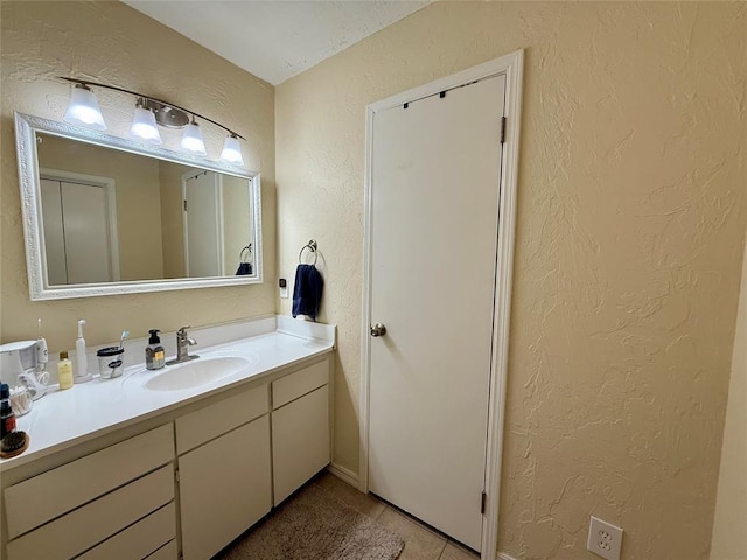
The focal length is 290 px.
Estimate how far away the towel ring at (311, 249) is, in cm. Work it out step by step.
Edge pixels: (312, 239), (313, 265)
True size parallel to the image plane ~ 16.4 cm
Apparent size = sqrt((313 - 312)**2 + (265 - 239)**2) = 26 px
Distance = focal length * true size / apparent size = 290 * 16.4 / 26 = 182.9 cm
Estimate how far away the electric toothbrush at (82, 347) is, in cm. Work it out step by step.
Edge pixels: (83, 319), (83, 382)
True size parallel to the image plane ~ 26.2 cm
Apparent size = 382 - 319 = 63 px
Distance = focal length * true size / apparent size = 290 * 26.2 / 63 = 120.6 cm
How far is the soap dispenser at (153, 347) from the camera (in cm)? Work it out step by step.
Edge pixels: (153, 328), (155, 370)
True size parallel to the image plane ~ 19.6 cm
Apparent size = sqrt((155 - 153)**2 + (370 - 328)**2) = 42 px
Distance = focal length * true size / apparent size = 290 * 19.6 / 42 = 135.3 cm
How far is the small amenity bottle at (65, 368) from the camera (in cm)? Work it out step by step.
Edge pixels: (63, 351), (66, 389)
True size parallel to the image plane ~ 15.4 cm
Apparent size = sqrt((66 - 63)**2 + (389 - 351)**2) = 38 px
Distance = focal length * true size / apparent size = 290 * 15.4 / 38 = 117.5 cm
